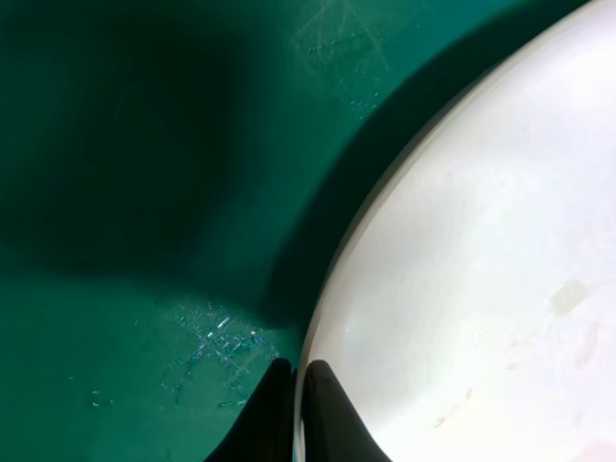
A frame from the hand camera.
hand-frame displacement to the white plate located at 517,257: Right 0.061 m / up 0.015 m / forward 0.030 m.
